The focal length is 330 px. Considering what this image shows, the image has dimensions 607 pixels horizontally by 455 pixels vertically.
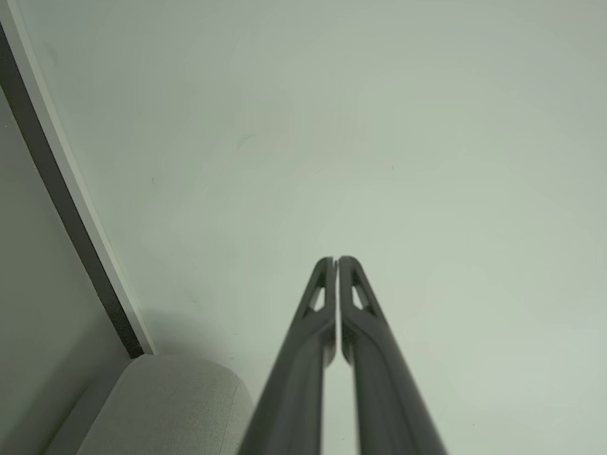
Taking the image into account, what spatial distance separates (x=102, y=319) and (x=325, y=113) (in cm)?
64.1

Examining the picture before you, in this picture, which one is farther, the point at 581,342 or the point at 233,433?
the point at 581,342

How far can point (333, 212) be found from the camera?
602mm

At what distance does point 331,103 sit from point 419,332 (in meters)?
0.54

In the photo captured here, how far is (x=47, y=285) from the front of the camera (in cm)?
59.8

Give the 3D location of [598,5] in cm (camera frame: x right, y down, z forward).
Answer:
(40.8, -31.1, 41.5)

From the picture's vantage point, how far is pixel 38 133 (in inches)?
21.83

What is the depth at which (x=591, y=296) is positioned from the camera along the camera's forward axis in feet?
2.14

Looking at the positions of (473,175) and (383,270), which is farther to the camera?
(383,270)

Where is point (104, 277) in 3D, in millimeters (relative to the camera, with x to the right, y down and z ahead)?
(-411, 104, 702)

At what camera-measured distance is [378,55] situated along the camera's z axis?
1.546 feet

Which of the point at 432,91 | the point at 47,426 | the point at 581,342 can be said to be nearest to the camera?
the point at 432,91

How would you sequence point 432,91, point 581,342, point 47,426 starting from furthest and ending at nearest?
point 581,342 > point 47,426 > point 432,91

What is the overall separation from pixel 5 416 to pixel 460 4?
35.18 inches

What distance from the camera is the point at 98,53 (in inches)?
19.60

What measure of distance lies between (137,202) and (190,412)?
39.1cm

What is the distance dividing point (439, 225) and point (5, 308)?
28.67 inches

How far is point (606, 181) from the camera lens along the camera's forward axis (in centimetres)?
53.3

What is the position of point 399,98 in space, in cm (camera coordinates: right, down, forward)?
(14.7, -19.7, 49.9)

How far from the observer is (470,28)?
446 mm

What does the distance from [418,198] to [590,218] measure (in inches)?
13.25

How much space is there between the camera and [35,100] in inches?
20.76

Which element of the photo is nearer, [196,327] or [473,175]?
[473,175]
